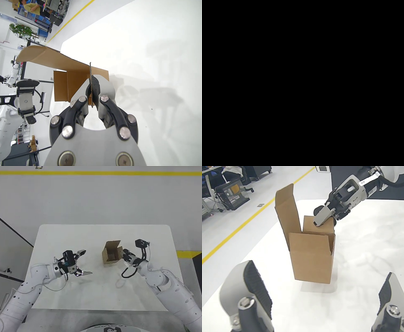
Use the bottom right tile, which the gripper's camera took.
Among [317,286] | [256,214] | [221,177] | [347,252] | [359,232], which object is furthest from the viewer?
[221,177]

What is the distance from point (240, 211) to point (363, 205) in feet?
8.330

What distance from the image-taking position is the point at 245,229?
2005 millimetres

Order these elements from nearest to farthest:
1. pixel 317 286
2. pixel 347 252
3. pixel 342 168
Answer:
pixel 317 286 → pixel 347 252 → pixel 342 168

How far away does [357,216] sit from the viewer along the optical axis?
499 millimetres

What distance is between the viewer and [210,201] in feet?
9.694

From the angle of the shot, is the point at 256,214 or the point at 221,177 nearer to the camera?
the point at 256,214

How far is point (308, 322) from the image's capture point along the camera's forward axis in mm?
258

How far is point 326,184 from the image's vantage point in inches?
105.28

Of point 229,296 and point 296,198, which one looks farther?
point 296,198

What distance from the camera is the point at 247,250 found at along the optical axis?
63.60 inches

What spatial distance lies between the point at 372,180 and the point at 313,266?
8.00 inches

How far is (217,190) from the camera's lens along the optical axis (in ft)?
8.232

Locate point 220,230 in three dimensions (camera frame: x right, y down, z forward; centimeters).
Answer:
(-128.8, -28.2, 218.2)

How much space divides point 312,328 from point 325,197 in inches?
91.34

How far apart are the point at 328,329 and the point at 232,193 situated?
304.8 cm

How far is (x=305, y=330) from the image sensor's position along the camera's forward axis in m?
0.249

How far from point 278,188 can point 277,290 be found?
10.231ft

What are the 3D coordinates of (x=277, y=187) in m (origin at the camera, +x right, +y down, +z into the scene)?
(-0.570, -1.394, 3.169)

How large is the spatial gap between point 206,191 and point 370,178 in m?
3.238

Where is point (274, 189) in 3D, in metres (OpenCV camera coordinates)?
(-0.627, -1.336, 3.124)

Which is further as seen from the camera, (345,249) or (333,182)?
(333,182)

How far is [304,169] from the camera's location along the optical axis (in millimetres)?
3831
